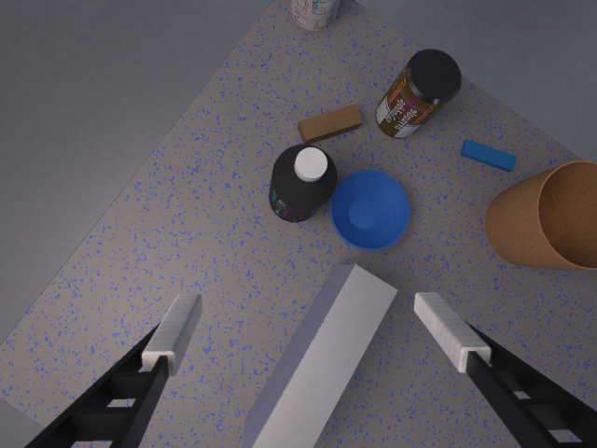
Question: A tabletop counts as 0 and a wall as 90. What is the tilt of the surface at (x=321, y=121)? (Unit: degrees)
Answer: 0 deg

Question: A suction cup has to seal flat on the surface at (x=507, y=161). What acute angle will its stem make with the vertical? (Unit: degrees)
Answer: 1 deg

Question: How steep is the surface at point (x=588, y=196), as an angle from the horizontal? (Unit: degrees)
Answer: 87 deg

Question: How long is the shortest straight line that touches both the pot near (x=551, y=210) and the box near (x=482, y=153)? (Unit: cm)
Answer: 2.2 cm

